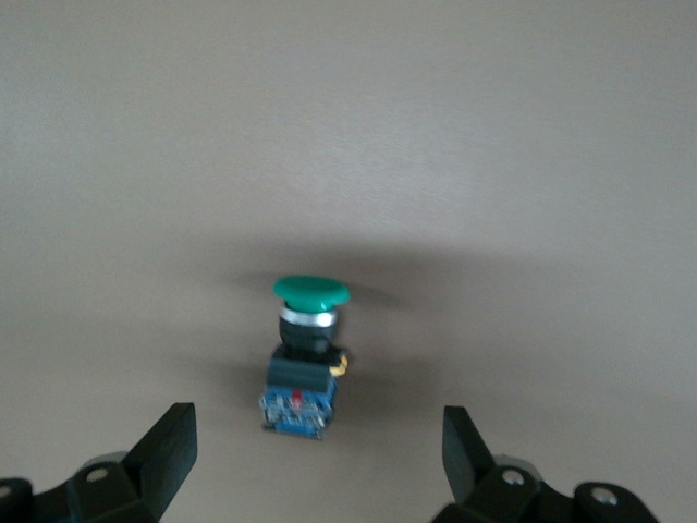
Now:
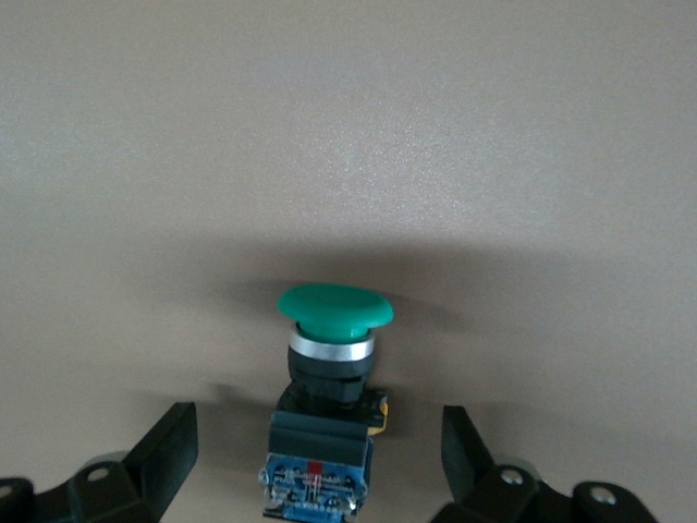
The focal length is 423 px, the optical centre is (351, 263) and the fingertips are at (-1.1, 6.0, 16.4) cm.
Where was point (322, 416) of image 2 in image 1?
[301, 361]
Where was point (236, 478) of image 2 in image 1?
[242, 404]
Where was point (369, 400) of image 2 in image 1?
[333, 352]
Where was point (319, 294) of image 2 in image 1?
[300, 281]
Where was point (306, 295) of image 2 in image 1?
[292, 283]
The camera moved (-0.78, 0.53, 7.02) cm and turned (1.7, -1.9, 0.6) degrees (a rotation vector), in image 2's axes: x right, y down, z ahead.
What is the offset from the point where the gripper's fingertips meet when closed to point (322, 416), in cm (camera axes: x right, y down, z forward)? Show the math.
In image 1: (301, 361)
Lens distortion: small
Without the rotation = (301, 361) rotated by (-1.7, 1.9, -0.6) degrees = (316, 374)
Disparity in y = 374 - 416 = -42 px
Pixels from centre = 374 - 263 = 111 px
Depth = (focal length * move down - pixels from centre * move ahead) / disparity = (423 * 0.53 - 111 * 7.02) / (-42) = (224.19 - 779.22) / (-42) = -555.03 / (-42) = 13.2 cm
Right of the camera = (x - centre x) * depth / focal length = (322 - 351) * 13.2 / 423 = -0.9 cm
Down from the camera = (y - centre y) * depth / focal length = (416 - 263) * 13.2 / 423 = 4.8 cm
Offset = (right, down, depth) - fingertips = (-0.9, 4.8, 13.2) - (-1.1, 6.0, 16.4) = (0.2, -1.2, -3.2) cm
If I closed now, would that point be between the fingertips? maybe
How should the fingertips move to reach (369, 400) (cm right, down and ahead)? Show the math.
In image 1: (333, 352)
Lens distortion: small
Without the rotation = (333, 352) rotated by (-1.7, 1.9, -0.6) degrees = (348, 365)
Disparity in y = 365 - 400 = -35 px
Pixels from centre = 365 - 263 = 102 px
Depth = (focal length * move down - pixels from centre * move ahead) / disparity = (423 * 0.53 - 102 * 7.02) / (-35) = (224.19 - 716.04) / (-35) = -491.85 / (-35) = 14.1 cm
Right of the camera = (x - centre x) * depth / focal length = (369 - 351) * 14.1 / 423 = 0.6 cm
Down from the camera = (y - centre y) * depth / focal length = (400 - 263) * 14.1 / 423 = 4.6 cm
Offset = (right, down, depth) - fingertips = (0.6, 4.6, 14.1) - (-1.1, 6.0, 16.4) = (1.7, -1.4, -2.3) cm
If I closed now, would that point be between the fingertips? maybe
